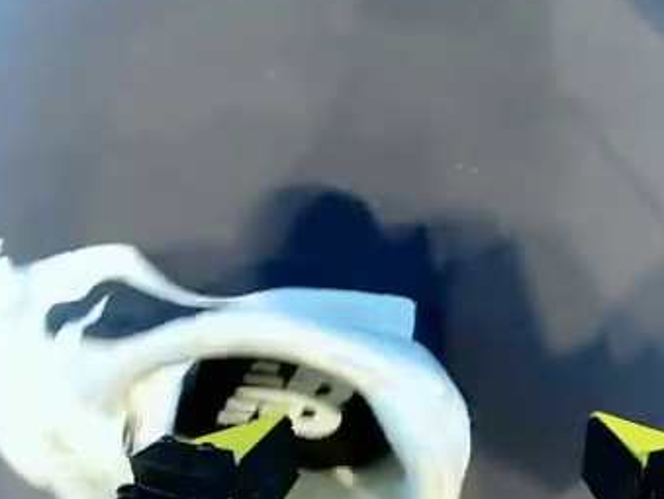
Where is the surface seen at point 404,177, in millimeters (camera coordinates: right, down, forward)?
(36, -37, 206)

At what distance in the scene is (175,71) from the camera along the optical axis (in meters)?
0.216

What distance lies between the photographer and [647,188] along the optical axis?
19.6 centimetres

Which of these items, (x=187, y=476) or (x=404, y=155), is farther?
(x=404, y=155)

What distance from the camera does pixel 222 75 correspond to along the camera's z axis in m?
0.214

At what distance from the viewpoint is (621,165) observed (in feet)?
0.648

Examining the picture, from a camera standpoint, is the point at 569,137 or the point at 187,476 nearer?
the point at 187,476

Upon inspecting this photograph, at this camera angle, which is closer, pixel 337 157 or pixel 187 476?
pixel 187 476

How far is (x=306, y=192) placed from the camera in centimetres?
20.8

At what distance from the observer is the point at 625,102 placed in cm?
19.9

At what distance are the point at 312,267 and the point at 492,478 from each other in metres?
0.154

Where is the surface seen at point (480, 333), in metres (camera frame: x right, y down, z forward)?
(0.075, 0.044, 0.200)

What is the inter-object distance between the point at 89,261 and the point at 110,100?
0.097m

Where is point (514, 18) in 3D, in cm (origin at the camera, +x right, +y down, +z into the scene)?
(10.1, -14.3, 20.5)

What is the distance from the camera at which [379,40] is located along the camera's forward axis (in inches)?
8.24

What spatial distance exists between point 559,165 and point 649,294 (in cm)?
9.9

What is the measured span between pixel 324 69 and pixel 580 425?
25.0 centimetres

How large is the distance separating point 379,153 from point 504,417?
156mm

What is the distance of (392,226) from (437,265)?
0.099ft

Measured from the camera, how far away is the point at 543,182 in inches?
7.90

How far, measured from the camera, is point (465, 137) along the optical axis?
8.05 inches
